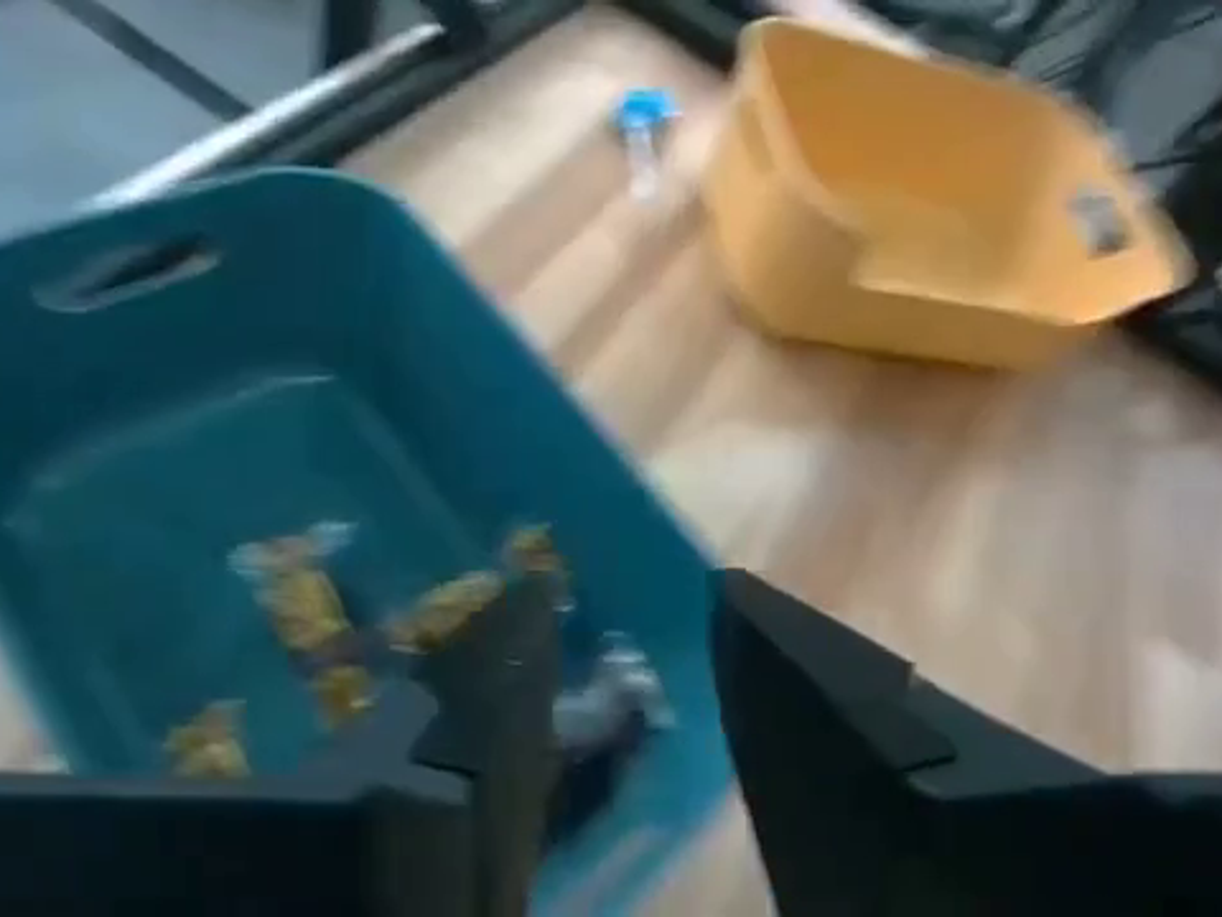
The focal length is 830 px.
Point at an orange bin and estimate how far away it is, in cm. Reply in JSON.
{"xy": [945, 230], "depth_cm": 47.0}
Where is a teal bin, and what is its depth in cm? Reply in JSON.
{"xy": [215, 370], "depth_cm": 27.1}
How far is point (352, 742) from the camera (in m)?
0.062
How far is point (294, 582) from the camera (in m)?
0.243
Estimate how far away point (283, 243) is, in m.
0.251
